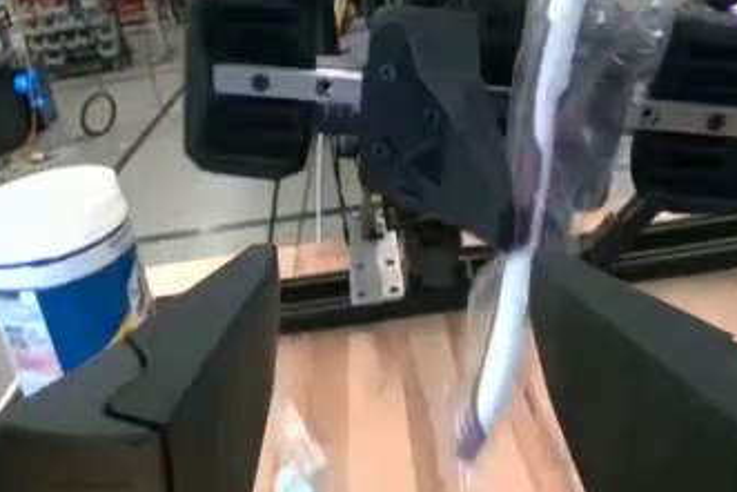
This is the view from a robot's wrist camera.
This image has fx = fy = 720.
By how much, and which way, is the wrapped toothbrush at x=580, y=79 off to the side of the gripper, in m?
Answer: It comes to 0.033 meters to the right.
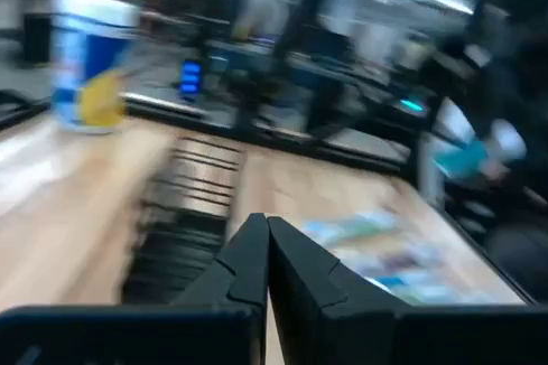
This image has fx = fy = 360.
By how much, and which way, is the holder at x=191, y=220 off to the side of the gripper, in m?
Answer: It comes to 0.061 meters to the left.
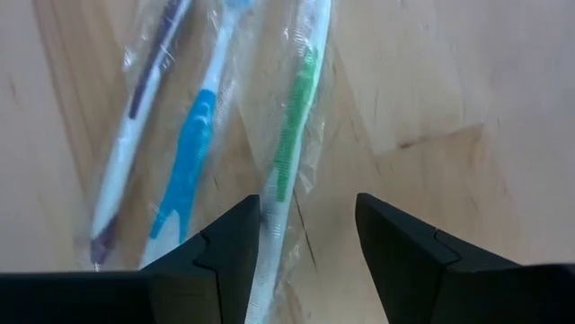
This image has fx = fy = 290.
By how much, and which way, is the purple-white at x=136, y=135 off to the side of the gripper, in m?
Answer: It comes to 0.072 meters to the left.
